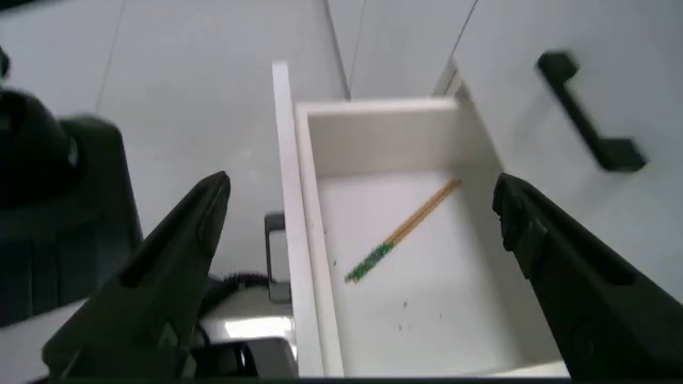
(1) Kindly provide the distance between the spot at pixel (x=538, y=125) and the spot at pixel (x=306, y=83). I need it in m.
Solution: 0.868 meters
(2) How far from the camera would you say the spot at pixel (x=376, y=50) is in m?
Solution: 0.704 meters
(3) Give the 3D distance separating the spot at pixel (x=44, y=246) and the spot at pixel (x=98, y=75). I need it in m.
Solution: 1.065 meters
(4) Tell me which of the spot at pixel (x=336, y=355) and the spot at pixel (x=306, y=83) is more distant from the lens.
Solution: the spot at pixel (x=306, y=83)
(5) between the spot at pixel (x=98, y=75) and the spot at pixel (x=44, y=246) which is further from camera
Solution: the spot at pixel (x=98, y=75)
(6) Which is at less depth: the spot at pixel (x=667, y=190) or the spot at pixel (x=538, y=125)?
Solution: the spot at pixel (x=667, y=190)
